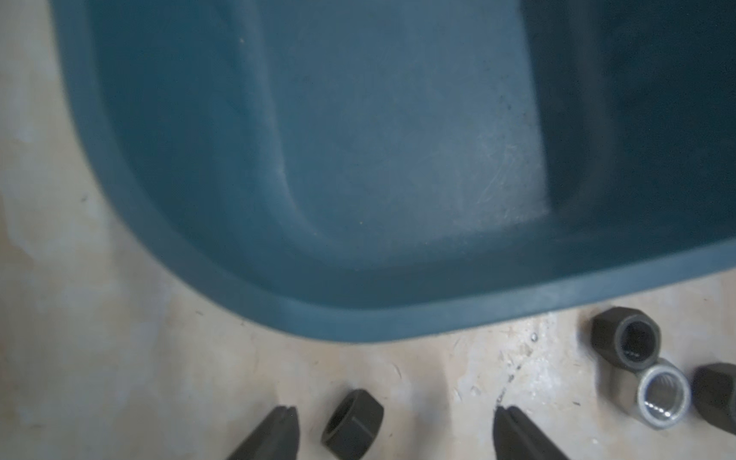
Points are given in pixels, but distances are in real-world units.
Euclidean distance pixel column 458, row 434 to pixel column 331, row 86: 14 centimeters
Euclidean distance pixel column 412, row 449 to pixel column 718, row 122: 14 centimeters
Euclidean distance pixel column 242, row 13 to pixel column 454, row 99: 9 centimeters
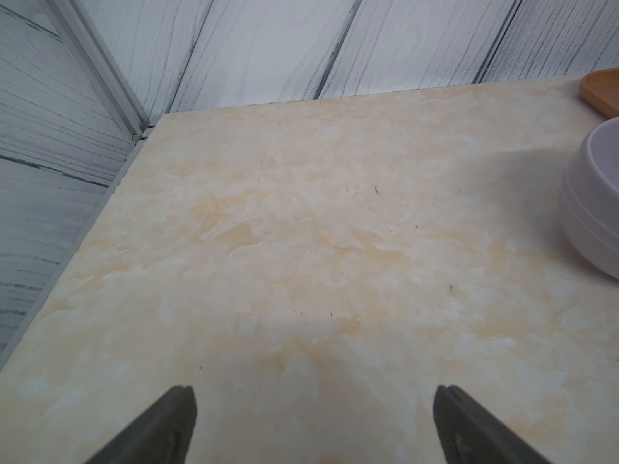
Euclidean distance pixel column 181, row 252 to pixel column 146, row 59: 28 centimeters
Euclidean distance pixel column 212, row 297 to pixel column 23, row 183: 25 centimeters
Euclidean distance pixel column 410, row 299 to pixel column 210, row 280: 15 centimeters
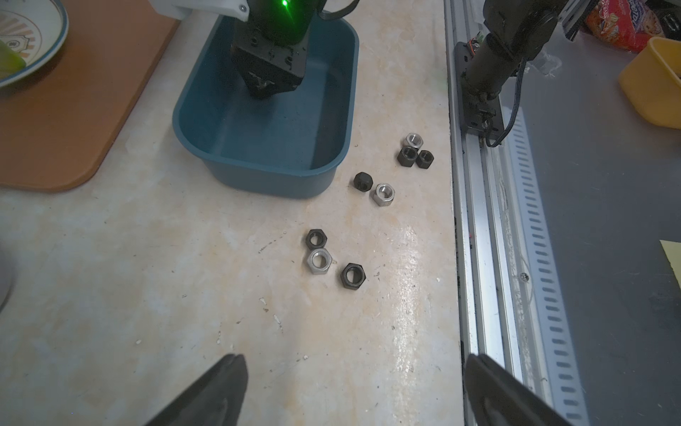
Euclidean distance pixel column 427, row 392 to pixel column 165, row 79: 45 centimeters
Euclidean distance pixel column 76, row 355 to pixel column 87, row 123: 22 centimeters
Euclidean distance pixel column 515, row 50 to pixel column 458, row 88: 8 centimeters
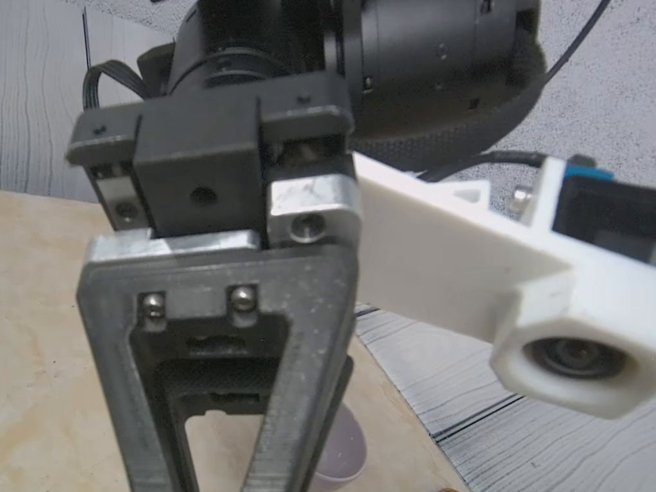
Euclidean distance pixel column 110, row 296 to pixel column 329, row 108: 6 centimeters
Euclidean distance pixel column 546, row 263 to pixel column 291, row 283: 7 centimeters
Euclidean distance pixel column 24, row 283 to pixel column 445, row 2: 45 centimeters
